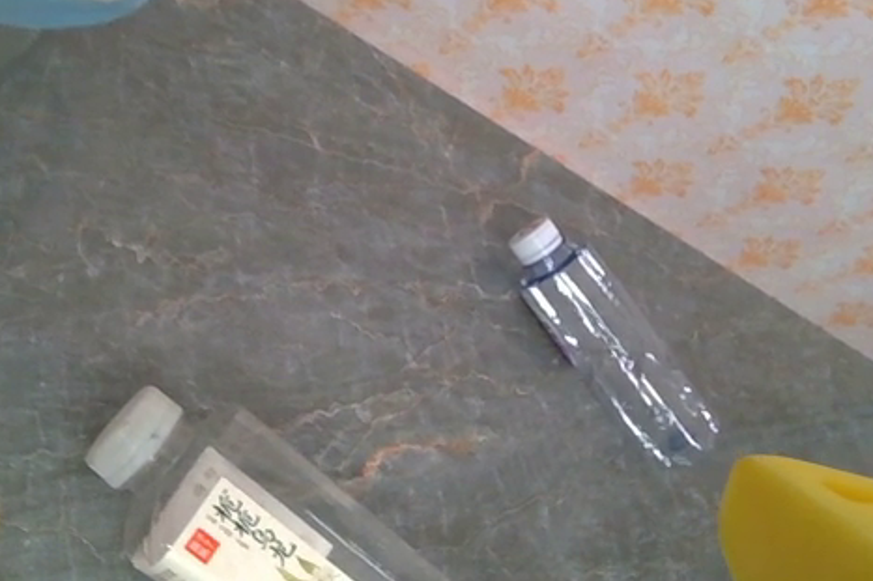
Locate a white-labelled bottle with one point.
Answer:
(x=247, y=555)
